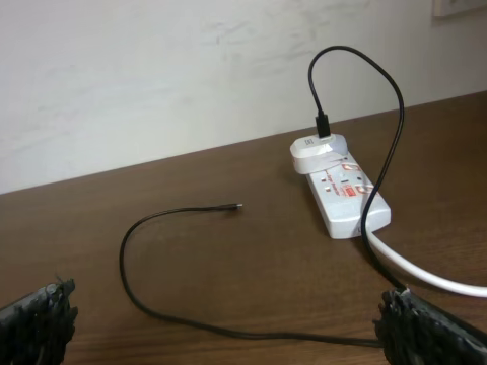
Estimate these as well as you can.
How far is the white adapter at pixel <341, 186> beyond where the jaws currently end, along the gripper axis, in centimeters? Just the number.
27.2
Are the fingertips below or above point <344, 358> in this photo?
above
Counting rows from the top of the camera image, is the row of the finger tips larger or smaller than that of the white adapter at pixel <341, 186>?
larger
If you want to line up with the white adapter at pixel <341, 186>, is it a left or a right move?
right
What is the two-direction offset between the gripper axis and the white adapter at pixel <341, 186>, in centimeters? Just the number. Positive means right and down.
[12.7, 9.1]
